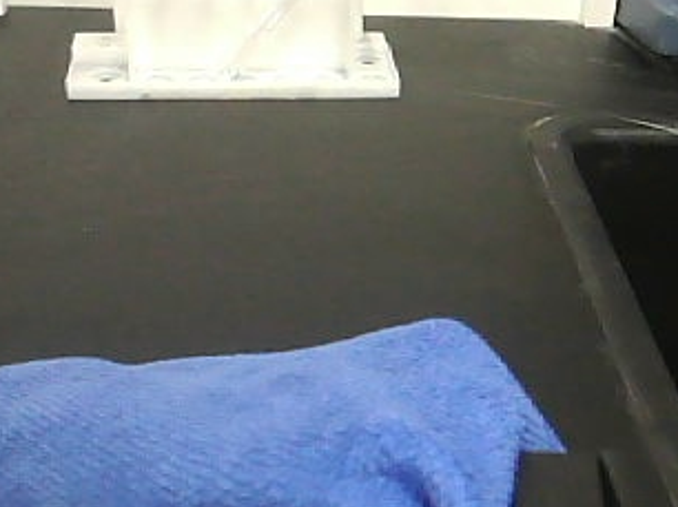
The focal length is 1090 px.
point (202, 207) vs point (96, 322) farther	point (202, 207)
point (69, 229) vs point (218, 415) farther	point (69, 229)
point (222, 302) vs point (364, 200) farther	point (364, 200)
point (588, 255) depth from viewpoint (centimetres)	60
